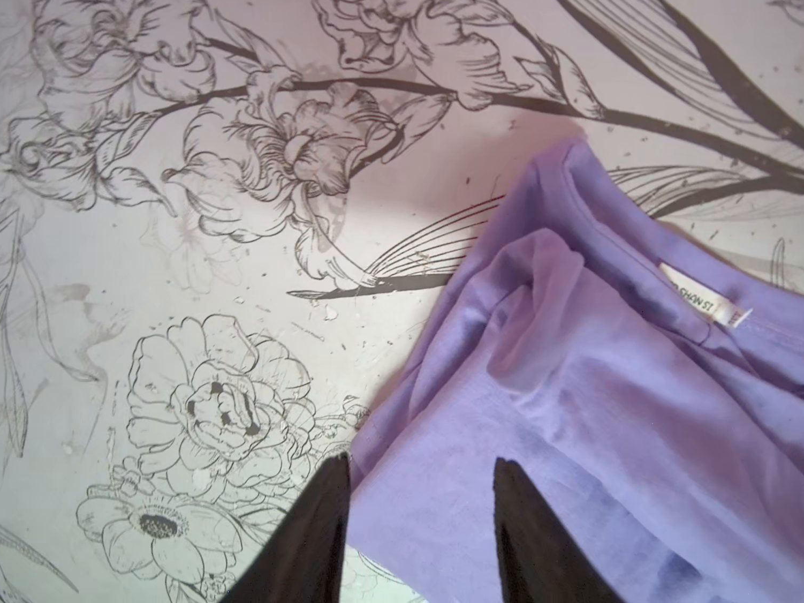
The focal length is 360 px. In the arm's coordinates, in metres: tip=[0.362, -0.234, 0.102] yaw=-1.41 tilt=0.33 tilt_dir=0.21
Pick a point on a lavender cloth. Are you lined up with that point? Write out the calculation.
Lavender cloth: at (737, 461)
Spot straight below the gripper: (427, 371)
Offset right in the picture: about 0.122 m
Offset up in the picture: about -0.025 m
Picture right, in the arm's axes = (cos(yaw), sin(yaw)) = (cos(-1.41), sin(-1.41)) = (0.160, -0.987)
Picture up, in the arm's axes = (-sin(yaw), cos(yaw)) = (0.987, 0.160)
Move = offset right * picture right + offset up * picture up = 0.122 * (0.160, -0.987) + (-0.025) * (0.987, 0.160) = (-0.005, -0.124) m
Goal = tip + move = (0.362, -0.234) + (-0.005, -0.124) = (0.357, -0.358) m
Length of the move = sqrt((-0.005)^2 + (-0.124)^2) = 0.124 m
Lined up (within 0.02 m)? 0.124 >= 0.02, so no
